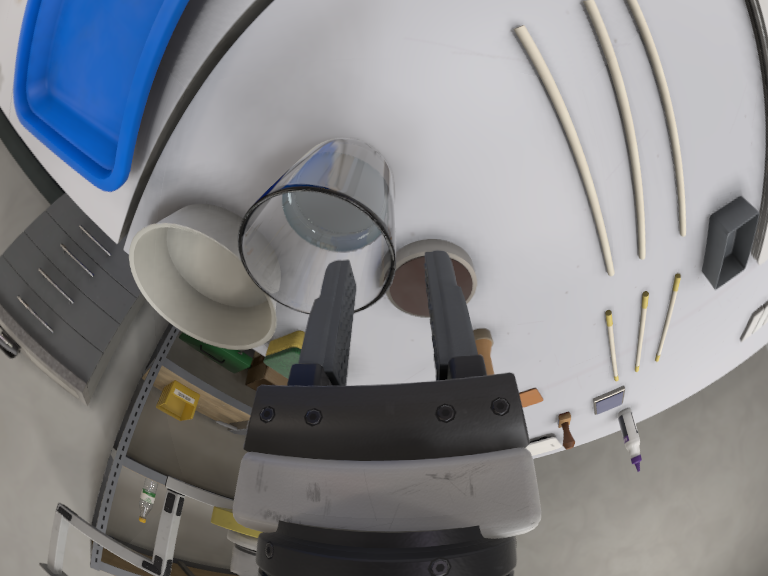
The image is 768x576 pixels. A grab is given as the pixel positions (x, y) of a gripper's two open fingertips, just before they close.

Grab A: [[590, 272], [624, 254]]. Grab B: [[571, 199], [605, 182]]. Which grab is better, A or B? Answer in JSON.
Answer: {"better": "B", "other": "off_balance"}

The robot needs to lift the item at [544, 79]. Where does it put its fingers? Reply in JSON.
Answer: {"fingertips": [[569, 183], [599, 167]]}

